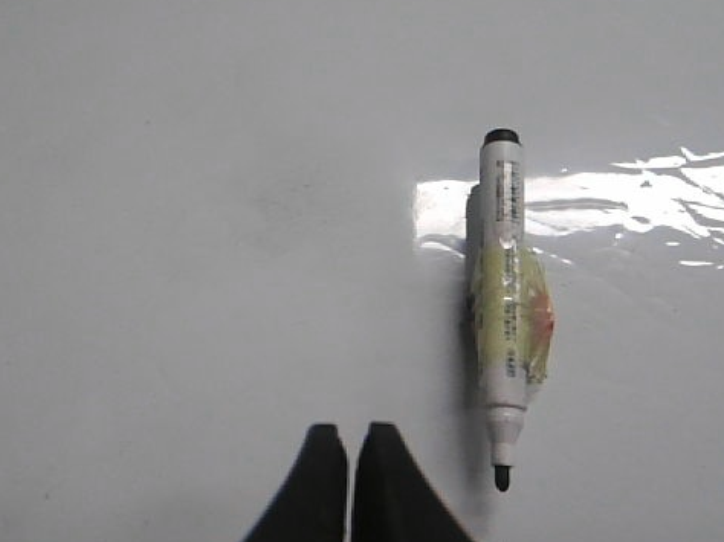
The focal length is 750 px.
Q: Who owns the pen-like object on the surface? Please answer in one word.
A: Unknown
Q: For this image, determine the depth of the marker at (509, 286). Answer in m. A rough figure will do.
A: Approximately 0.26 m.
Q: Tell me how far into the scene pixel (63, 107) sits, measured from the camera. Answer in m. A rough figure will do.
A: 0.32 m from the camera.
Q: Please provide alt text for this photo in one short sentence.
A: An uncapped marker with yellowish tape around its barrel lies on a glossy pale surface near dark gripper fingers.
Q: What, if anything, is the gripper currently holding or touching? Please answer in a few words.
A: Nothing; the gripper is empty.
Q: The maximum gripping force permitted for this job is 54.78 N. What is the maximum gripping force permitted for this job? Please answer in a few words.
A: 54.78 N
